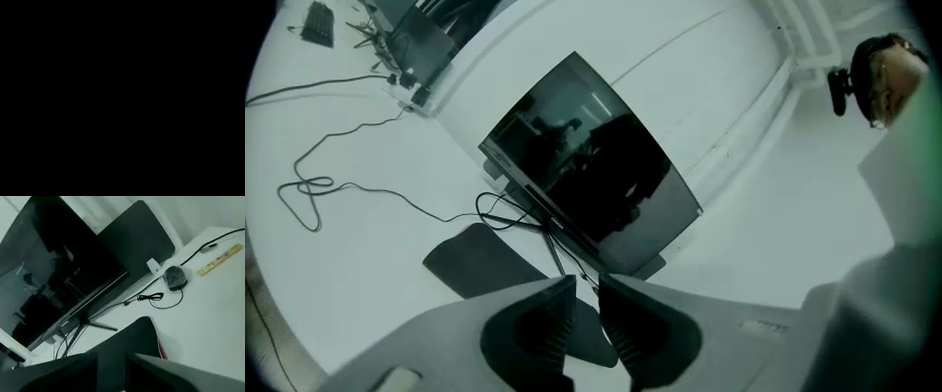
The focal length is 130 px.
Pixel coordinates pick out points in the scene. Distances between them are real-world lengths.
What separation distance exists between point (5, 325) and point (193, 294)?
75.0 centimetres

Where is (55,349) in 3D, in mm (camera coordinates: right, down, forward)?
(-359, 304, 642)

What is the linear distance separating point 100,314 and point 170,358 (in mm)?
381

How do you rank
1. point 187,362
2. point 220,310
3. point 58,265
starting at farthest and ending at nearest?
1. point 58,265
2. point 220,310
3. point 187,362

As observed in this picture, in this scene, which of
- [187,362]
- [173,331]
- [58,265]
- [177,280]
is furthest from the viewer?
[58,265]

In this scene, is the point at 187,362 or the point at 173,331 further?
the point at 173,331

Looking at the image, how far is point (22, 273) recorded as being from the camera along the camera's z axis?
374 mm

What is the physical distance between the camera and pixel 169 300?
370mm

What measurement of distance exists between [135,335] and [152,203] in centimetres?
46.7

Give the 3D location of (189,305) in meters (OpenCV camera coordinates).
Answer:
(0.165, 0.029, 0.312)

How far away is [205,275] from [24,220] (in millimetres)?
541

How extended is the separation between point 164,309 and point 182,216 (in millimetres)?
429

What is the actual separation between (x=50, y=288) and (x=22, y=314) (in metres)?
0.199

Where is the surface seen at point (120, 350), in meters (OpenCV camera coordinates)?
(-0.004, 0.155, 0.350)

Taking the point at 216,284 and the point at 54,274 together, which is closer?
the point at 216,284

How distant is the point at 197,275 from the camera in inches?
14.07

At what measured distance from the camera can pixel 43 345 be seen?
2.467 feet

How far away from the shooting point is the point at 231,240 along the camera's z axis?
1.129 ft

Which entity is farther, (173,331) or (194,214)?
(194,214)

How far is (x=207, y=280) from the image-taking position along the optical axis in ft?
1.053

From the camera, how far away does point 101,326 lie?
49.8cm

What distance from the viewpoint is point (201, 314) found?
271 mm

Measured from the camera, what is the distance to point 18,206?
1.455 ft
